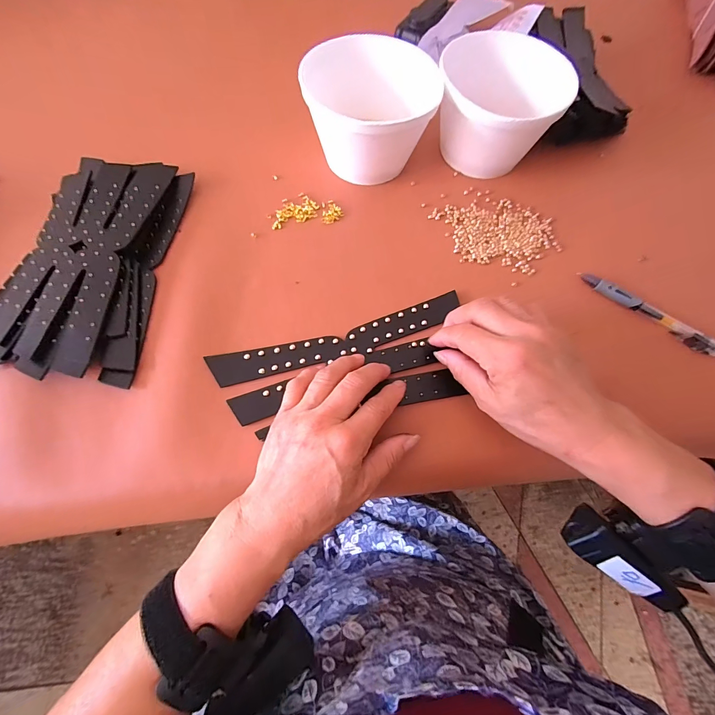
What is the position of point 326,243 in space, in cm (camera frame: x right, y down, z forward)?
(-3.0, -11.0, 34.0)

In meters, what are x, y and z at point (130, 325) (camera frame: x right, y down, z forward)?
(-0.187, -0.026, 0.288)

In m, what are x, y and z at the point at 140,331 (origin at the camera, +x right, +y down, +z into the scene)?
(-0.180, -0.022, 0.290)

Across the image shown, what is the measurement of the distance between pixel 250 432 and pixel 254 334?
8.3 centimetres

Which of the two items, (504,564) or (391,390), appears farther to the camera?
(504,564)

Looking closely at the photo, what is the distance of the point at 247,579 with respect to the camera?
0.194 metres

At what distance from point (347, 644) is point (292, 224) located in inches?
14.19

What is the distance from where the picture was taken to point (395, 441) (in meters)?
0.249

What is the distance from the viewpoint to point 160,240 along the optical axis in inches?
12.91

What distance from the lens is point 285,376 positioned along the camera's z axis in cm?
28.2

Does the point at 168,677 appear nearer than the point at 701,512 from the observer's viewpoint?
Yes

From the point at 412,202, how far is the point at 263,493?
30.9 centimetres

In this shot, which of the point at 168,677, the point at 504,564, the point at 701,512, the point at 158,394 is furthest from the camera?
the point at 504,564

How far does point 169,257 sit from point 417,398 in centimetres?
25.8

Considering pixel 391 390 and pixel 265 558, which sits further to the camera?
pixel 391 390

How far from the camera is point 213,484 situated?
253 mm

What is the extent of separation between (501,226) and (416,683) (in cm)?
36.3

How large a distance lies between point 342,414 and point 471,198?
0.280 meters

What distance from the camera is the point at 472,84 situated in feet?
1.228

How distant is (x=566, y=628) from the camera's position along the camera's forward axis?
33.04 inches

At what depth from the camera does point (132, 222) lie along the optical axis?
315mm

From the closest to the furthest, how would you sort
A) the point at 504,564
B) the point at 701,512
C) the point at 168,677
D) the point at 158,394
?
the point at 168,677, the point at 701,512, the point at 158,394, the point at 504,564

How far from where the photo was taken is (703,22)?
0.462 metres
